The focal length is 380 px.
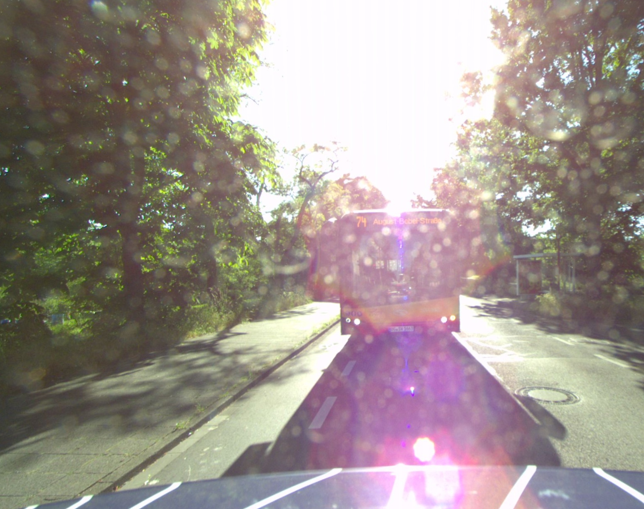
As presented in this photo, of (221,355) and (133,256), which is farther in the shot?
(133,256)

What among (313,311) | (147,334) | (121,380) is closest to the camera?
(121,380)

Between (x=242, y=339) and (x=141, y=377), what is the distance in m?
3.43

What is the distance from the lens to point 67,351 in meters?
7.38

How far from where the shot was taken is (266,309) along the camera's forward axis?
1512 cm

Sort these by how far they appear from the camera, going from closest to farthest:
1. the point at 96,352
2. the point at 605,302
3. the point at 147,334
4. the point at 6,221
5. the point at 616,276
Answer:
the point at 96,352, the point at 6,221, the point at 147,334, the point at 605,302, the point at 616,276

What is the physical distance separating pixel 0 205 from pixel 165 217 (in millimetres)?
3941

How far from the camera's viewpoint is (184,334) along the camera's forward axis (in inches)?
387

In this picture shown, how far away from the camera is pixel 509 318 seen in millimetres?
12273

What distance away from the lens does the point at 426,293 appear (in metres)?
7.76

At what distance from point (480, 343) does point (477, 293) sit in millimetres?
18719

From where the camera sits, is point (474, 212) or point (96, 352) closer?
point (96, 352)

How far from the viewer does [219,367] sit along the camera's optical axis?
23.6 ft

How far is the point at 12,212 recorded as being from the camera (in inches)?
327

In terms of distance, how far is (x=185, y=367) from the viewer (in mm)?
7244

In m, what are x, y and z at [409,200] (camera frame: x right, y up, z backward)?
(11.45, 6.90, -47.55)

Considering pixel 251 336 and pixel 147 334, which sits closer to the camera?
pixel 147 334

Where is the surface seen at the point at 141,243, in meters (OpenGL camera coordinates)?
(-4.90, 0.26, -12.28)

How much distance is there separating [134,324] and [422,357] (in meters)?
7.13

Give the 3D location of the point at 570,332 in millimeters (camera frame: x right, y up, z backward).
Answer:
(6961, -2168, -9270)

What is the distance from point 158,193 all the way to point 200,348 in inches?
189

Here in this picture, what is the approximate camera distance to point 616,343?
24.5 ft

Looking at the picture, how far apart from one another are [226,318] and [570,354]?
367 inches
